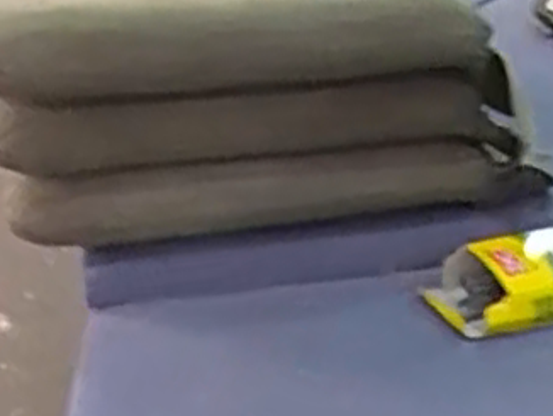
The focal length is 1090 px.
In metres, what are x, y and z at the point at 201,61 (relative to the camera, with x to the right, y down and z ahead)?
(-0.061, -0.118, 0.889)

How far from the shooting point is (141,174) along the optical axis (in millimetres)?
868

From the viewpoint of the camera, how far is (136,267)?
86.9cm

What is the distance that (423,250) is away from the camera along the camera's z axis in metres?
0.858

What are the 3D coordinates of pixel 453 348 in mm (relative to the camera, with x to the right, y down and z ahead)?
(125, 99, 759)

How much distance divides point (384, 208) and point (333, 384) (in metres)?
0.196

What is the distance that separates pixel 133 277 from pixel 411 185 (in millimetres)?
235

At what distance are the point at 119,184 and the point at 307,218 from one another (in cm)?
15.4

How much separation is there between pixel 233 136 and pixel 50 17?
7.20 inches

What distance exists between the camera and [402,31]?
2.899 ft

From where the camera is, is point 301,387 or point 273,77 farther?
point 273,77

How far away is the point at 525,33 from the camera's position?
5.417ft

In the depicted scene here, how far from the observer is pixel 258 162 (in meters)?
0.866

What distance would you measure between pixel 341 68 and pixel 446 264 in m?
0.175

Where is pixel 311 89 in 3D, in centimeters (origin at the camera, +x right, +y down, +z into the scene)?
(2.8, -9.4, 85.8)

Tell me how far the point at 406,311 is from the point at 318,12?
0.255 m

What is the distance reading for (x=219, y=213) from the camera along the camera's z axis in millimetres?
883

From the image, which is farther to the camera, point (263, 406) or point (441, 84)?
point (441, 84)

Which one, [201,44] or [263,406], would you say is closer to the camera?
[263,406]

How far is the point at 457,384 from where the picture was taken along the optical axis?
2.365 ft

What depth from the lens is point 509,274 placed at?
79.6cm
